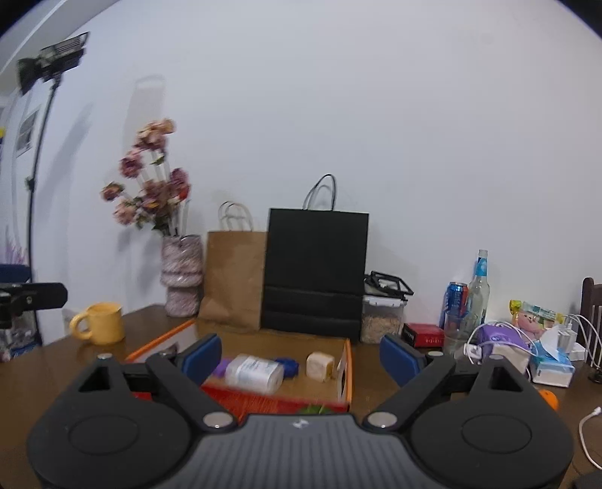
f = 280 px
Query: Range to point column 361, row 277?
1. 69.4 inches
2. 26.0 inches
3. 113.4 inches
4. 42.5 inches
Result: 2. 26.0 inches
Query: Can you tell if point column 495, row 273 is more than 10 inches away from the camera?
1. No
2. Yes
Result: 2. Yes
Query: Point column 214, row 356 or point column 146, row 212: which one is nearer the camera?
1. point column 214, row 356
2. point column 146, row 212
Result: 1. point column 214, row 356
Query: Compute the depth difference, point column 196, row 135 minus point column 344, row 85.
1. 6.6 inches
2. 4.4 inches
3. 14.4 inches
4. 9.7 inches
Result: 2. 4.4 inches
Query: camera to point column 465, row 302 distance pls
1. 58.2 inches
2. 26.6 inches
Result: 2. 26.6 inches
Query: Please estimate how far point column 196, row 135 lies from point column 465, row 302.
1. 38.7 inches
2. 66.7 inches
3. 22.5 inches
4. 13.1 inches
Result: 1. 38.7 inches
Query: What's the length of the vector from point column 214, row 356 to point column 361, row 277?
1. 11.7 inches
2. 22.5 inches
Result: 2. 22.5 inches
